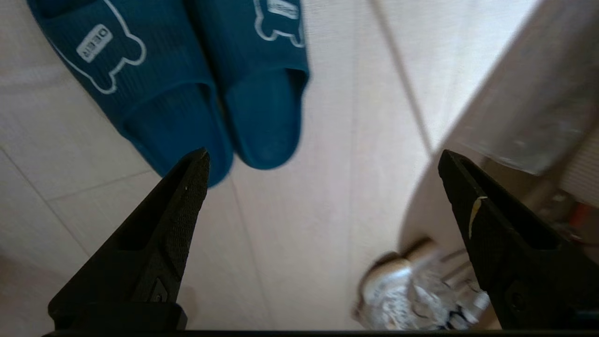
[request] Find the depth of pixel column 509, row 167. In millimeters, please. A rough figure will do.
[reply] 731 mm
